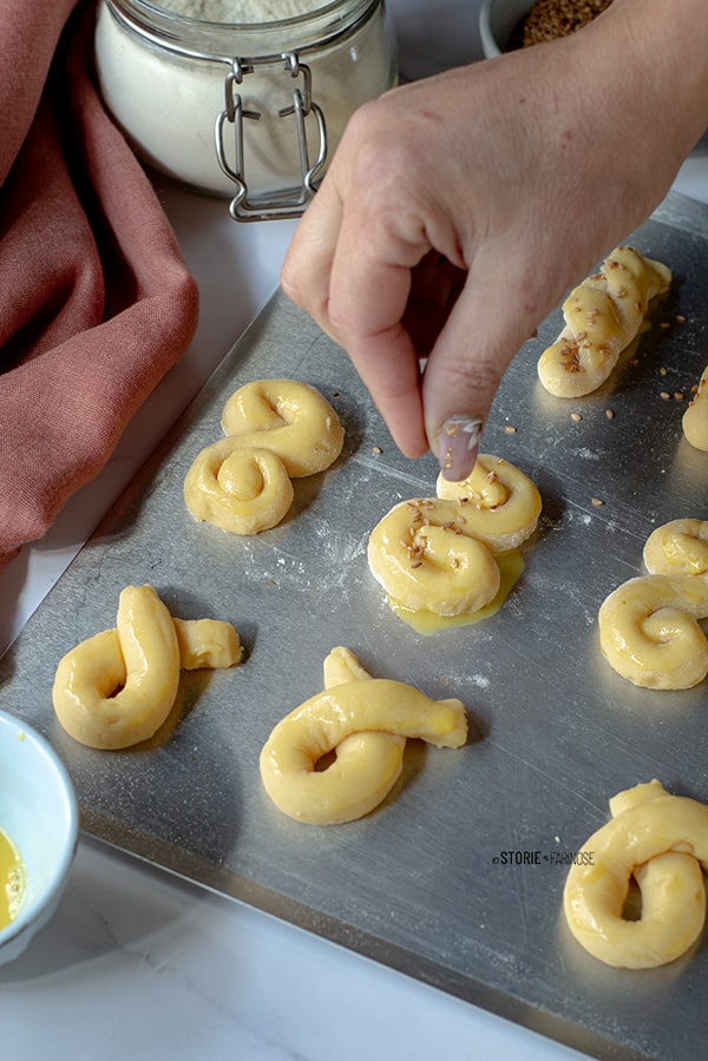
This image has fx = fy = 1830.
Tell me the distance from the viewpoint to the knot-shaped dough cookie at pixel 354,742. (in centimeters) 52.9
Which is closest to the camera between the spot at pixel 401,854 and the shiny glazed cookie at pixel 601,322? spot at pixel 401,854
what is distance of the jar metal clasp to the camera
(in centimeters) 61.4
